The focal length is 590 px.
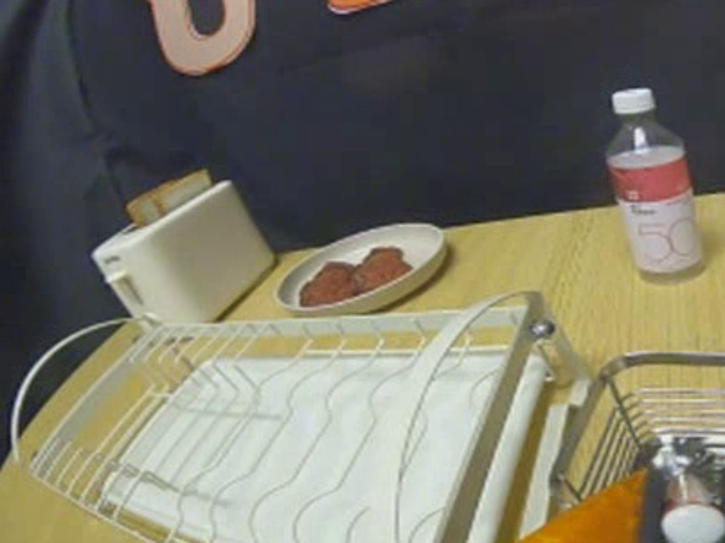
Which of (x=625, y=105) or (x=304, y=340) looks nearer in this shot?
(x=625, y=105)

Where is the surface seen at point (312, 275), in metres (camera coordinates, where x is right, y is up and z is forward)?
(-0.061, -0.006, 0.706)

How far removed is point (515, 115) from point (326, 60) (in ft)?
0.92

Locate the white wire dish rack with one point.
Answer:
[299,443]

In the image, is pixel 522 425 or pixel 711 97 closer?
pixel 522 425

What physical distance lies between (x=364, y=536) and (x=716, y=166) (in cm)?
57.9

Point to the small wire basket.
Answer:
(682, 407)

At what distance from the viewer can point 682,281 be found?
0.43 m

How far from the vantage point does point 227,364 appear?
605 mm

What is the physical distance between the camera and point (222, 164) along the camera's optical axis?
952mm

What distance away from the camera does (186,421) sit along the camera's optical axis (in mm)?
535

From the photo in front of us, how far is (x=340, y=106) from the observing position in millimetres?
787

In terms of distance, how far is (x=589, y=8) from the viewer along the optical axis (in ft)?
1.85

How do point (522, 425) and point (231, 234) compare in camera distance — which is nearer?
point (522, 425)

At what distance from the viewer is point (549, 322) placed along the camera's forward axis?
0.33 m

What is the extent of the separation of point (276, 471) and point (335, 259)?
362mm

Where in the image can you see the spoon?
(693, 525)

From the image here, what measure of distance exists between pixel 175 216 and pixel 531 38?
0.47 metres

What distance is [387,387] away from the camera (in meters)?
0.45

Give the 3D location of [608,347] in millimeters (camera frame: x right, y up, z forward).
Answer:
(176, -65, 397)

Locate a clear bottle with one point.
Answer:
(653, 189)

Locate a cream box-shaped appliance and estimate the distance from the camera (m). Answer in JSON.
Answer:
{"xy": [180, 254], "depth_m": 0.682}
